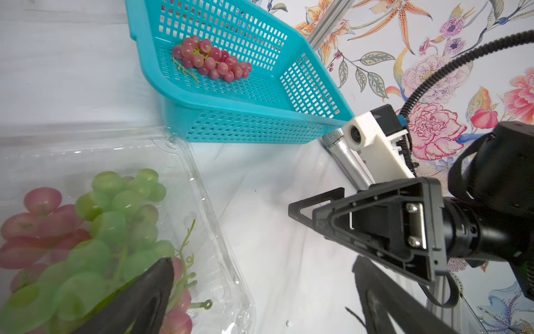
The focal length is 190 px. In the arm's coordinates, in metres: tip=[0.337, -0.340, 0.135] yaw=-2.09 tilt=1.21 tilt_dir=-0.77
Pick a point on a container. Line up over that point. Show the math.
Container: pixel (60, 160)
Going straight down, the gripper lands at: (193, 292)
Offset right in the image ≈ -0.141 m
Offset up in the image ≈ 0.085 m
Image right, in the arm's axes = (cos(yaw), sin(yaw)) = (cos(-2.09), sin(-2.09)) = (-0.496, -0.868)
Image up, in the arm's axes = (-sin(yaw), cos(yaw)) = (0.868, -0.496)
Move = offset right × image right + offset up × image up = -0.141 × (-0.496, -0.868) + 0.085 × (0.868, -0.496) = (0.144, 0.080) m
Goal = tip + move = (0.337, -0.340) + (0.144, 0.080) = (0.481, -0.260) m
Distance to move = √(0.144² + 0.080²) = 0.165 m
Lined up to begin with (within 0.02 m)? 0.165 ≥ 0.02, so no
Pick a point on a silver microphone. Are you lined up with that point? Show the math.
Silver microphone: pixel (351, 164)
Going straight down, the gripper lands at: (193, 292)
Offset right in the image ≈ 0.292 m
Offset up in the image ≈ 0.243 m
Image right, in the arm's axes = (cos(yaw), sin(yaw)) = (cos(-2.09), sin(-2.09)) = (-0.496, -0.868)
Image up, in the arm's axes = (-sin(yaw), cos(yaw)) = (0.868, -0.496)
Move = offset right × image right + offset up × image up = 0.292 × (-0.496, -0.868) + 0.243 × (0.868, -0.496) = (0.066, -0.374) m
Goal = tip + move = (0.337, -0.340) + (0.066, -0.374) = (0.403, -0.714) m
Distance to move = √(0.066² + (-0.374)²) = 0.380 m
Lined up (within 0.02 m)? 0.380 ≥ 0.02, so no
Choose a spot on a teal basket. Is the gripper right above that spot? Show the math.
Teal basket: pixel (303, 107)
Going straight down, the gripper lands at: (193, 292)
Offset right in the image ≈ 0.155 m
Offset up in the image ≈ 0.332 m
Image right, in the arm's axes = (cos(yaw), sin(yaw)) = (cos(-2.09), sin(-2.09)) = (-0.496, -0.868)
Image up, in the arm's axes = (-sin(yaw), cos(yaw)) = (0.868, -0.496)
Move = offset right × image right + offset up × image up = 0.155 × (-0.496, -0.868) + 0.332 × (0.868, -0.496) = (0.211, -0.299) m
Goal = tip + move = (0.337, -0.340) + (0.211, -0.299) = (0.548, -0.639) m
Distance to move = √(0.211² + (-0.299)²) = 0.366 m
Lined up (within 0.02 m)? 0.366 ≥ 0.02, so no
